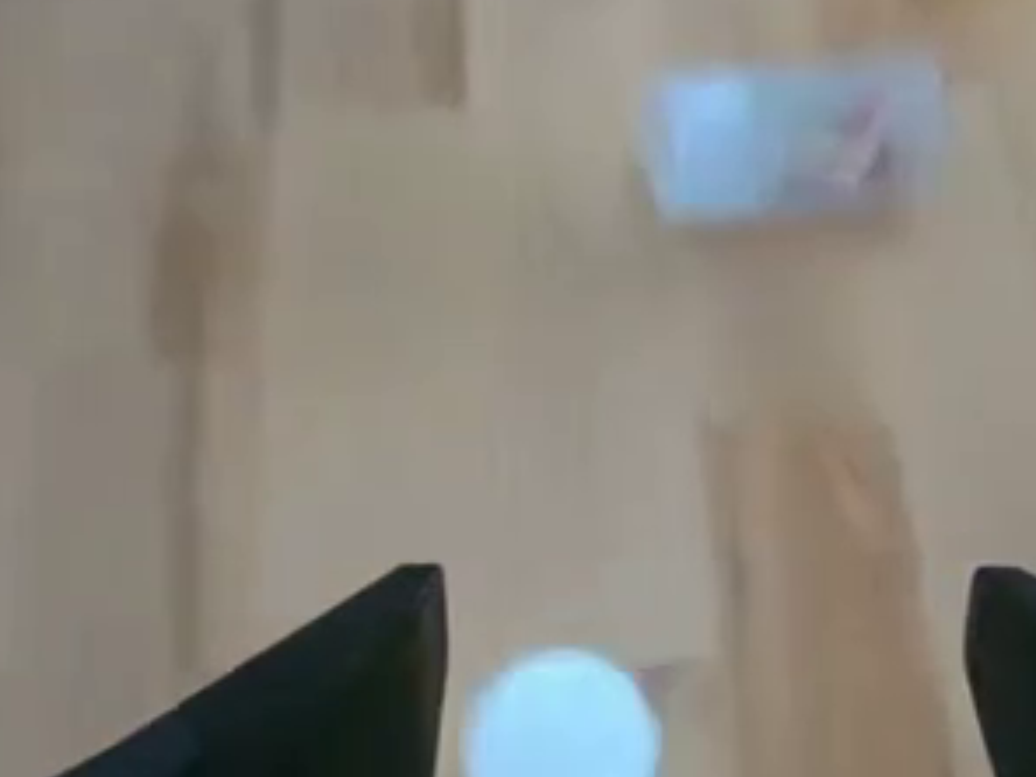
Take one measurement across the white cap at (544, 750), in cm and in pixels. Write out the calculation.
True size ≈ 2.6 cm
Opposite edges: (463, 750), (659, 750)
Apparent size = 659 - 463 = 196 px
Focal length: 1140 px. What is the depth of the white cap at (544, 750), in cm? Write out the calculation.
Distance = focal length * true size / apparent size = 1140 * 2.6 / 196 = 15.1 cm
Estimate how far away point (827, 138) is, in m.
0.249
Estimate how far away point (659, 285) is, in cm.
24.9
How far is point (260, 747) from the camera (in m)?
0.069
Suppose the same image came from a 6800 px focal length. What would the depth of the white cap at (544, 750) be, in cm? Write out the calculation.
Distance = focal length * true size / apparent size = 6800 * 2.6 / 196 = 90.2 cm
